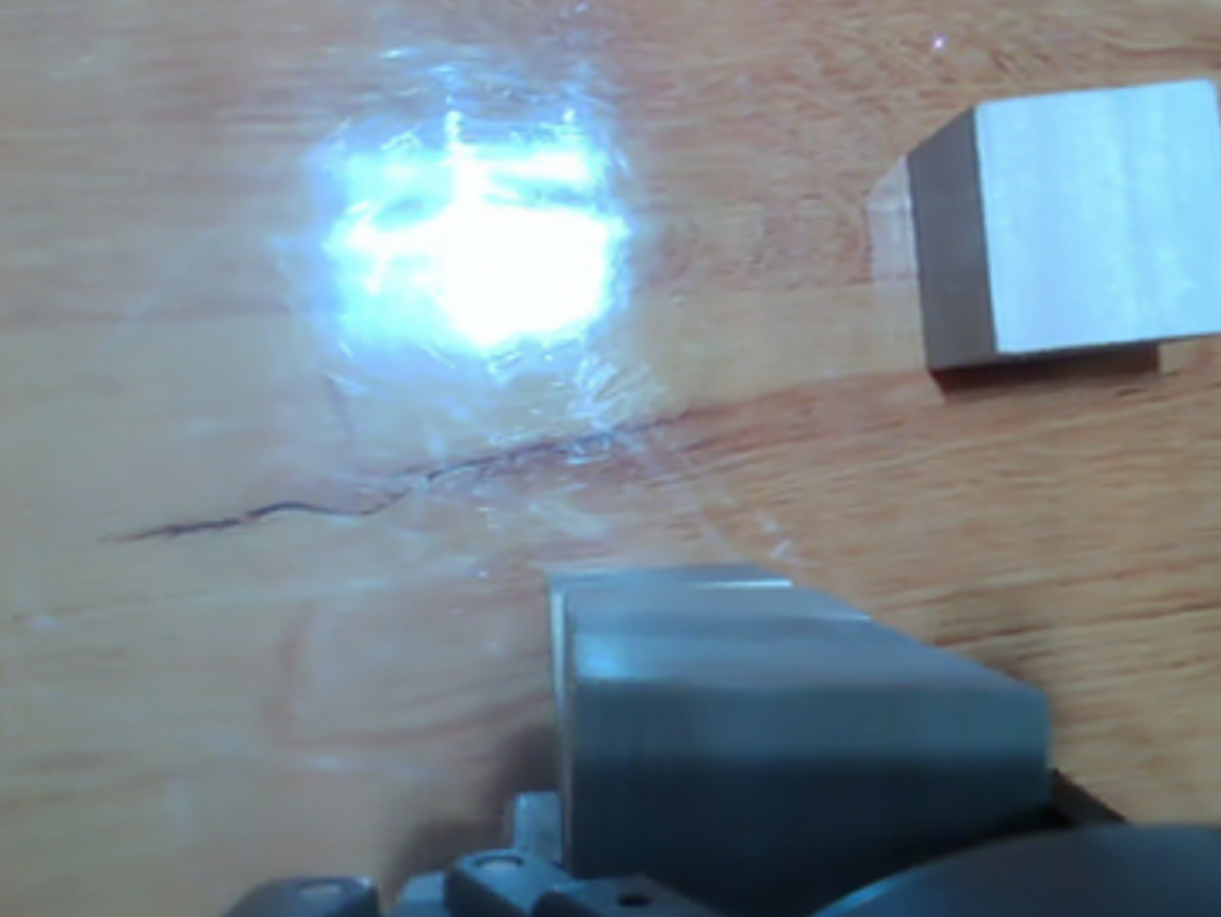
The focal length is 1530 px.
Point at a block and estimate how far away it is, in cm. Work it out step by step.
Location: (1070, 211)
Opposite edges: (1056, 96), (1088, 348)
Apparent size = √((1088 − 1056)² + (348 − 96)²) = 254 px
Actual size ≈ 6.0 cm
Depth = focal length × actual size ÷ apparent size = 1530 × 6.0 ÷ 254 = 36.1 cm
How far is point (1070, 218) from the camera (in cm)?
36.4
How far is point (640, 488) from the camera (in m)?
0.421
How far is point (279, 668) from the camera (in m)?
0.419
